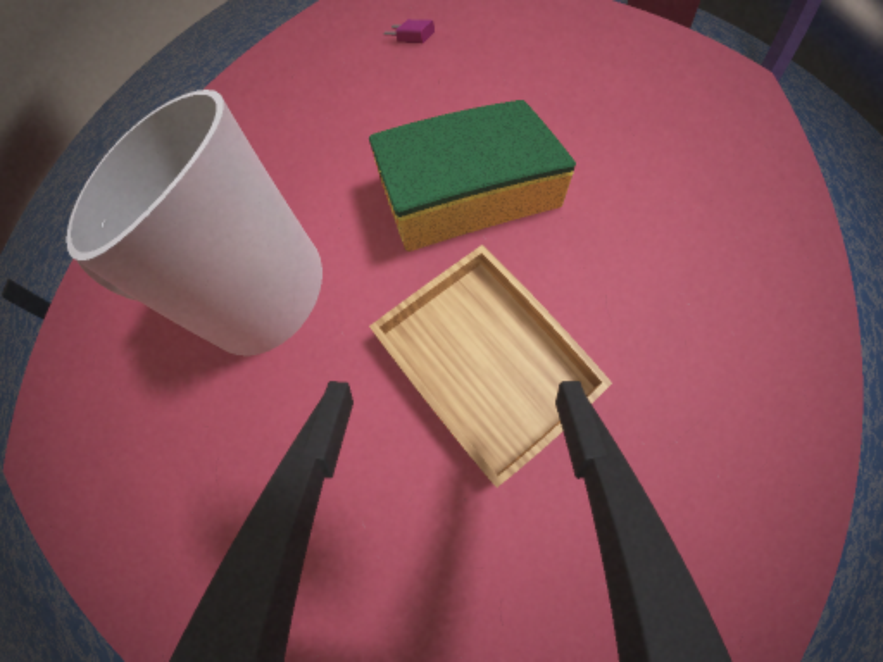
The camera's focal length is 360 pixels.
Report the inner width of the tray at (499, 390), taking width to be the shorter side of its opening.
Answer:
6.1 cm
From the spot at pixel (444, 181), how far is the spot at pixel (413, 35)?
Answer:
24.4 cm
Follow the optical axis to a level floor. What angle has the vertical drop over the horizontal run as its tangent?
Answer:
70 deg
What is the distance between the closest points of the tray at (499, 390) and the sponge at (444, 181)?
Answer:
1.7 cm
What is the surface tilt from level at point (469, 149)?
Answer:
0 deg
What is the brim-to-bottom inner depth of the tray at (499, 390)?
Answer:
1.1 cm
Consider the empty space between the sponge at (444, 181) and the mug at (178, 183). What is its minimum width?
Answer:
4.7 cm
